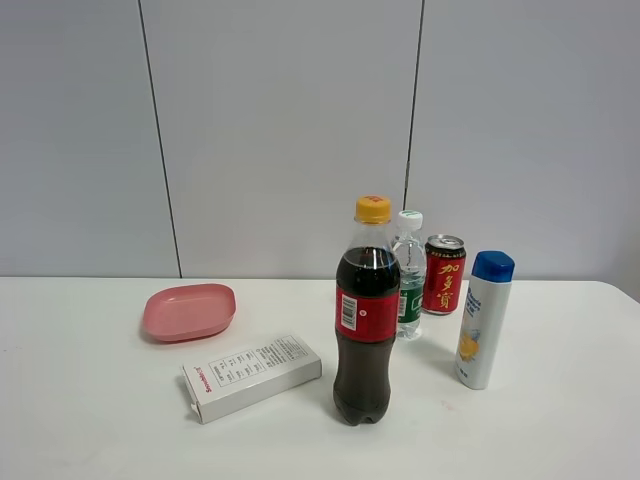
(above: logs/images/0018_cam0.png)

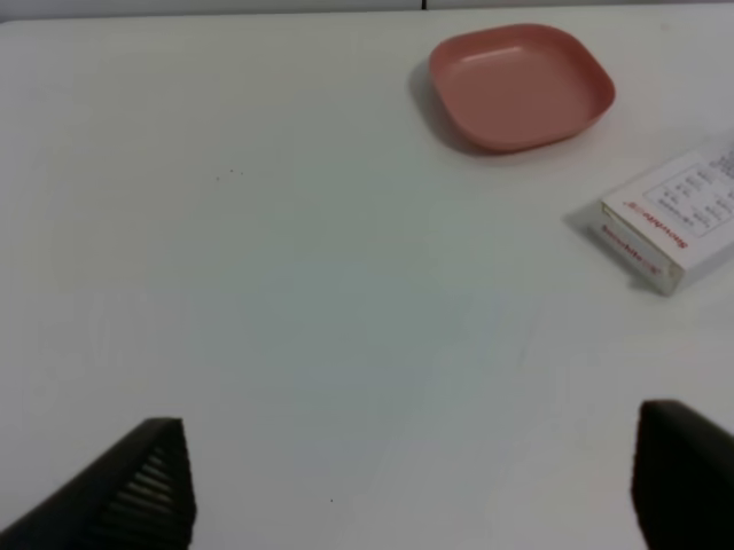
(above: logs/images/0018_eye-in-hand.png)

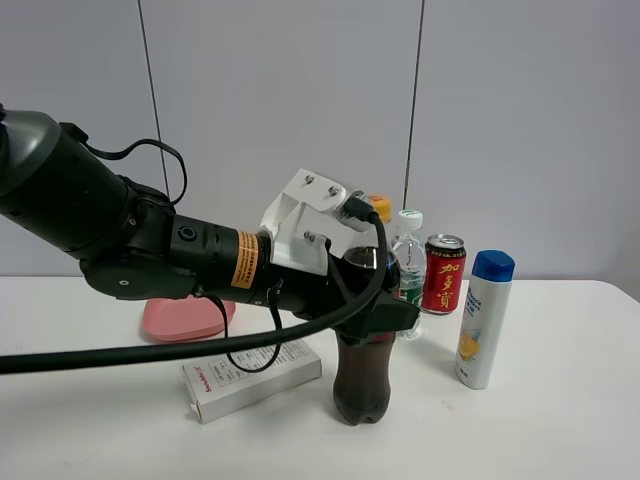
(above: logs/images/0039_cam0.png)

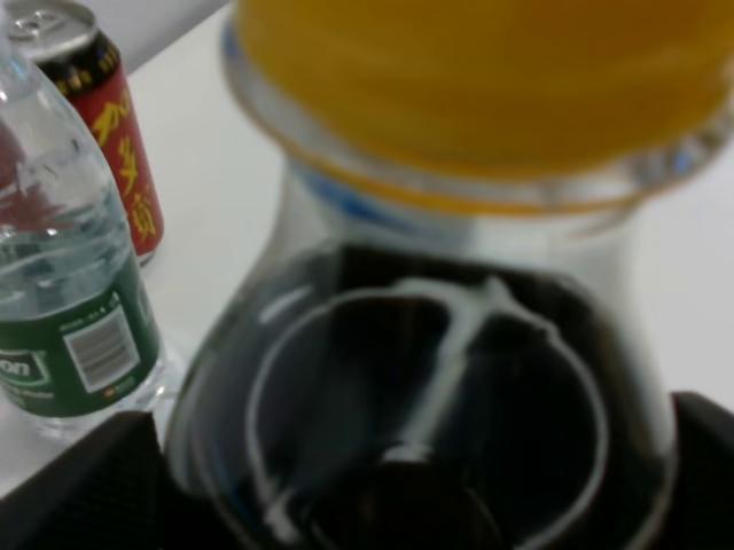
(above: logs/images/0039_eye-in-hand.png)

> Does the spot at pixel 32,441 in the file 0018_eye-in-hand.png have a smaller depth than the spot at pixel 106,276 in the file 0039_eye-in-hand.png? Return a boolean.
false
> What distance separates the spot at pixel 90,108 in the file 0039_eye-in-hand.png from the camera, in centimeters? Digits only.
21.9
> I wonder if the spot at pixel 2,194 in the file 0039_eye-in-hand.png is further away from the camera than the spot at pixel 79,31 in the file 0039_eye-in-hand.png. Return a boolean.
false
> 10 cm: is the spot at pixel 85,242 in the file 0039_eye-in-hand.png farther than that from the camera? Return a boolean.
true
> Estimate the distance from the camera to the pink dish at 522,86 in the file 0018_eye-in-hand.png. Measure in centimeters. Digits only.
57.2
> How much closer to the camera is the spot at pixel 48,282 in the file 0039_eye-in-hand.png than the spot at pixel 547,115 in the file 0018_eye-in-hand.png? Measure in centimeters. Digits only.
37.0
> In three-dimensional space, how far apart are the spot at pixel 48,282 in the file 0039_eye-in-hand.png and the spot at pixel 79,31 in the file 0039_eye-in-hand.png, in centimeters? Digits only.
8.7
